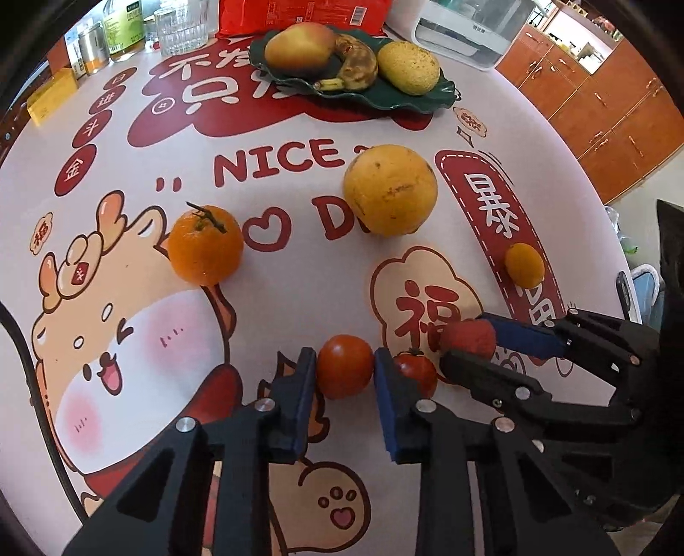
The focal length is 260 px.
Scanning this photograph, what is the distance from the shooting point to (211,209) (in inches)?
4.28

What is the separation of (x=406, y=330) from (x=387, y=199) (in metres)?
0.07

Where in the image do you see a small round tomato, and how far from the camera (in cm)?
[344, 366], 11.0 cm

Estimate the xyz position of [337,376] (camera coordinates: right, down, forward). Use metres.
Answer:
(-0.001, 0.038, 0.110)

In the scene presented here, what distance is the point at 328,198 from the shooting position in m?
0.16

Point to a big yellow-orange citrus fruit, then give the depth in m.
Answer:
(390, 189), 0.119 m

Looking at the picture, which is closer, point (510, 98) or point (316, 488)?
point (316, 488)

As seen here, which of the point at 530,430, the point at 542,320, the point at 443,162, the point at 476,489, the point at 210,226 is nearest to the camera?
the point at 530,430

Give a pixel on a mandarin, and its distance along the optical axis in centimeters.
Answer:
(205,245), 10.4 centimeters

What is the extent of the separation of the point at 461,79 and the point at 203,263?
484 millimetres

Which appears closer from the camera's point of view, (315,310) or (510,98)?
(315,310)

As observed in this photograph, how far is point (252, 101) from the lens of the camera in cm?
18.1

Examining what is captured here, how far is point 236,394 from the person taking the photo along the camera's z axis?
11.7cm

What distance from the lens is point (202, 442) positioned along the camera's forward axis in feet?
0.21

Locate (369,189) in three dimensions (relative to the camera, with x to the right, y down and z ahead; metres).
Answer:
(0.014, -0.050, 0.123)

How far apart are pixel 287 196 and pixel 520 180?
0.26m

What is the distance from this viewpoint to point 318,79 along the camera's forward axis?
18.8 cm

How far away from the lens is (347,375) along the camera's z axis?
0.11 metres

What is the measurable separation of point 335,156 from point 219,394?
17.2 cm

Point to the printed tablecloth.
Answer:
(278,308)

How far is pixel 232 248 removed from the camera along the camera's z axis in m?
0.11
